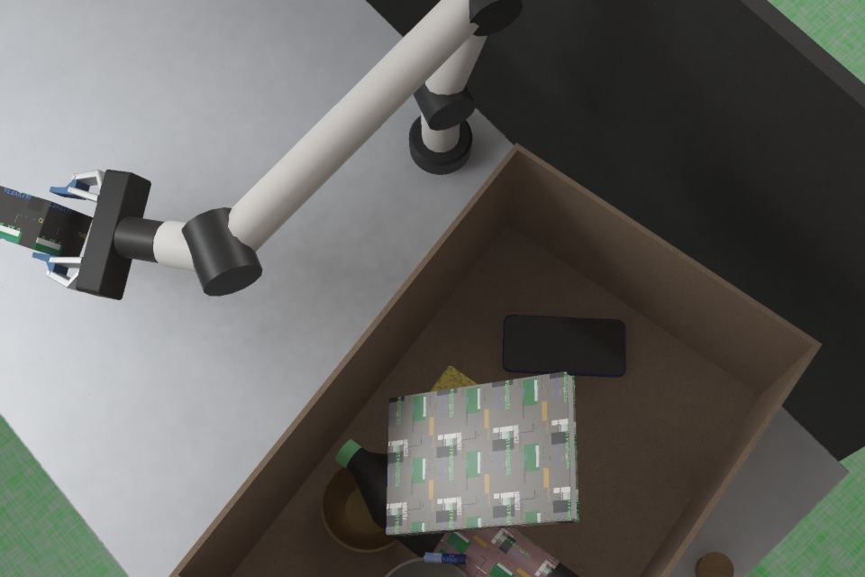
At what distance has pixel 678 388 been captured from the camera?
1436mm

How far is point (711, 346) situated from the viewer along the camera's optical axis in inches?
55.40

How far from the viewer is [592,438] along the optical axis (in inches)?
55.72

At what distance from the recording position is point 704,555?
1.35 m

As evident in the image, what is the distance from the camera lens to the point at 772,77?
119.9 centimetres

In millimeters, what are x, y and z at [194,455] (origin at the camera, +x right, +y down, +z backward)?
(-293, 205, -1415)

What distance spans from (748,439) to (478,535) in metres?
0.30

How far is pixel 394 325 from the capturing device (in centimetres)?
130.5

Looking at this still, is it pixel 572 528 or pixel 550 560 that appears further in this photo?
pixel 572 528

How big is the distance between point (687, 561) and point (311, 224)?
0.63 metres

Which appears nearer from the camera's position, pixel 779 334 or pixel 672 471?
pixel 779 334

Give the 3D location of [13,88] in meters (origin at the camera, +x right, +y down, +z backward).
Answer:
(-0.577, -0.275, -1.587)

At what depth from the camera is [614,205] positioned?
1.74m

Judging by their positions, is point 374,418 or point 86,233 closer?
point 86,233

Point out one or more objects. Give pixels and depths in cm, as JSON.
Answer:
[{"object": "battery", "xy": [445, 558], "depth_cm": 122.4}]

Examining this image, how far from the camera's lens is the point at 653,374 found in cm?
144.2

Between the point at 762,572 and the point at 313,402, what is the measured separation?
4.439 feet

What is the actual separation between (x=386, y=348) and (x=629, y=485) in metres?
0.34
